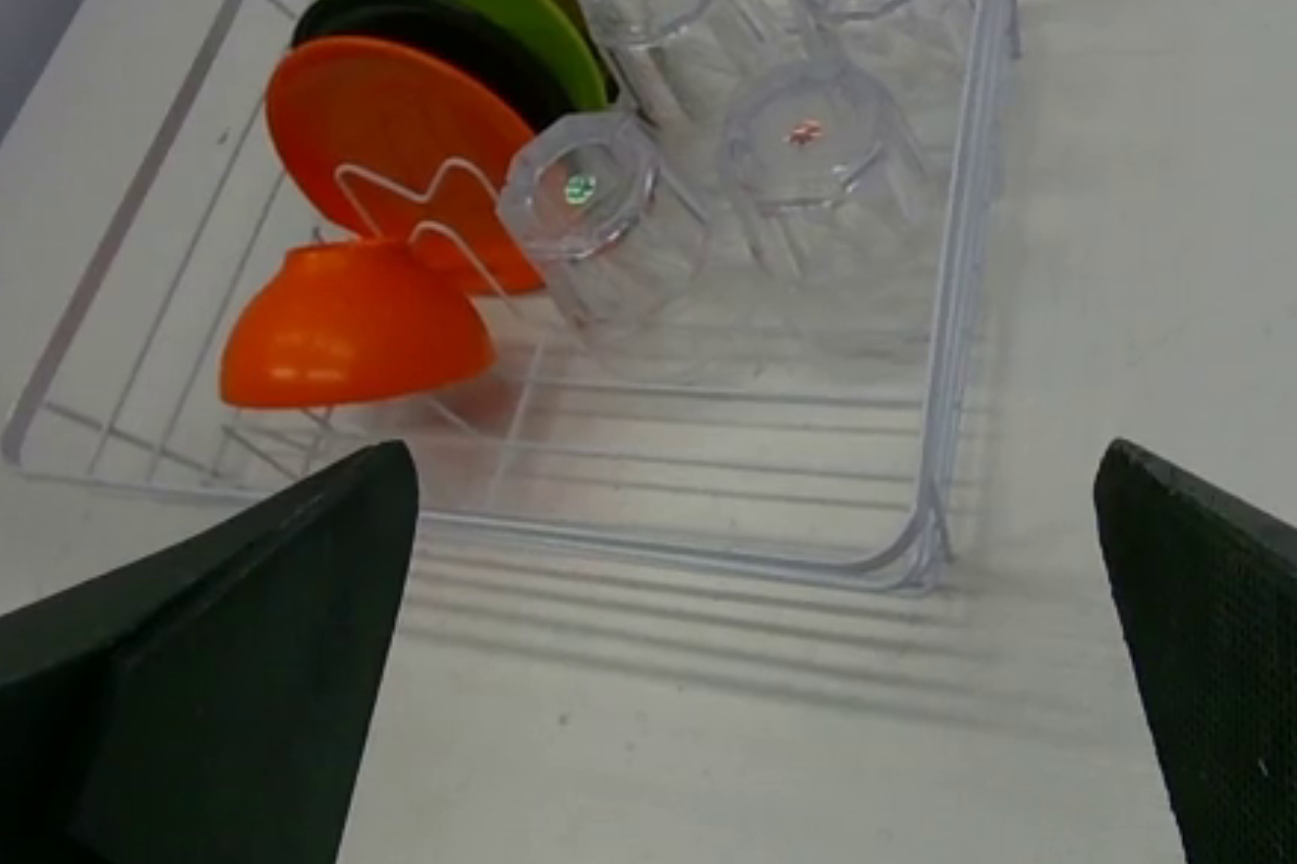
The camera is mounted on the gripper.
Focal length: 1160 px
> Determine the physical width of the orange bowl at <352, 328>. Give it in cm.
9.5 centimeters.
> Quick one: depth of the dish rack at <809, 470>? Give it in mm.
464 millimeters.
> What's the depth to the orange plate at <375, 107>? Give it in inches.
19.7 inches.
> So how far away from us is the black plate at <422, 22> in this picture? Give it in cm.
48.2 centimeters.
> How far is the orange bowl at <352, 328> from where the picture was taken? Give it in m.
0.445 meters.
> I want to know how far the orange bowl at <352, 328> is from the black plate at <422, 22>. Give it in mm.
133 millimeters.
